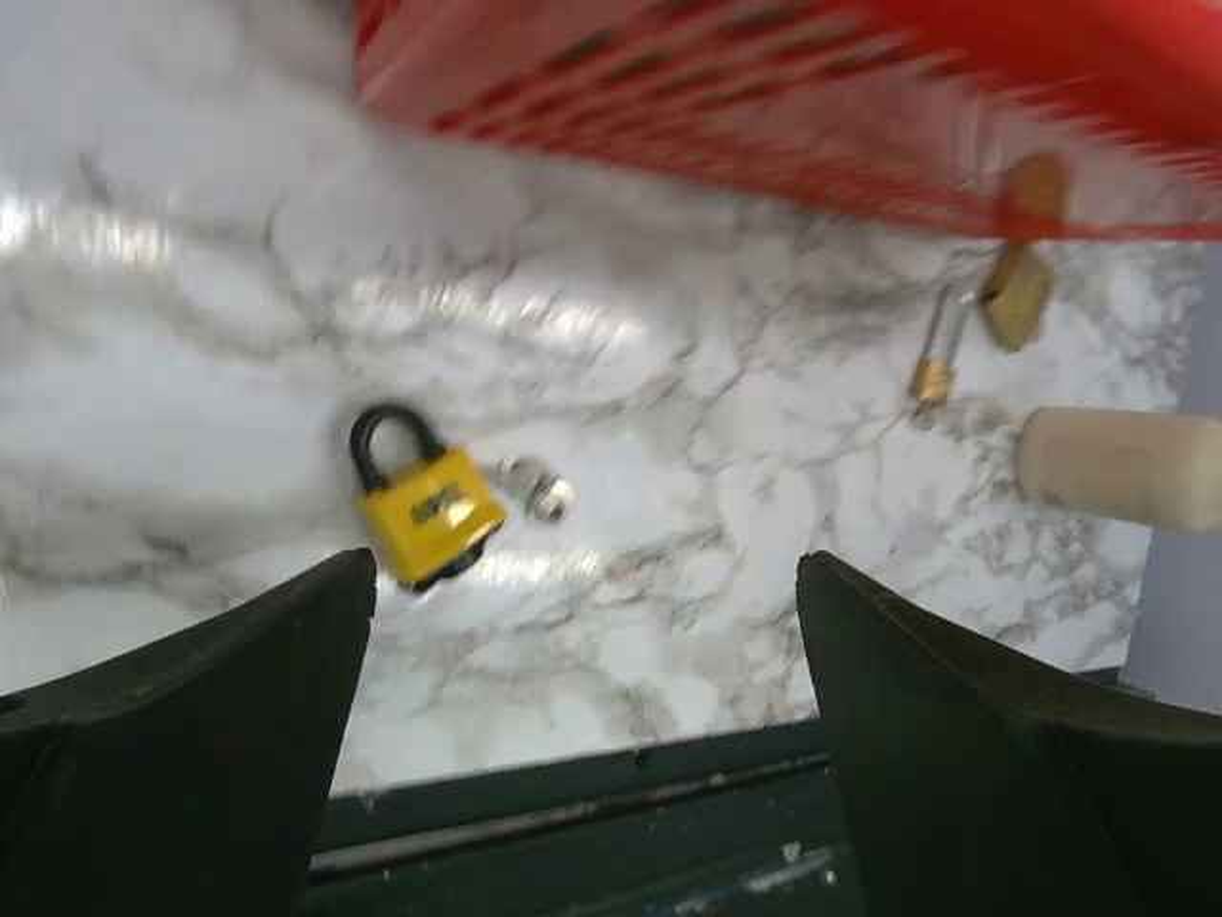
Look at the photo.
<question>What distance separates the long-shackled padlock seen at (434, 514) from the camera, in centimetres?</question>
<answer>27.8 cm</answer>
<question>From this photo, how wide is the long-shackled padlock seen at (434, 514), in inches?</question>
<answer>1.7 in</answer>
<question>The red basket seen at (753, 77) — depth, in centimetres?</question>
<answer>16.4 cm</answer>
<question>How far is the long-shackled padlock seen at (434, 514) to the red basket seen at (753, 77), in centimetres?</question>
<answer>18.3 cm</answer>
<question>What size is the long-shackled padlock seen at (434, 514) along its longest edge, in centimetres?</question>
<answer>7.0 cm</answer>
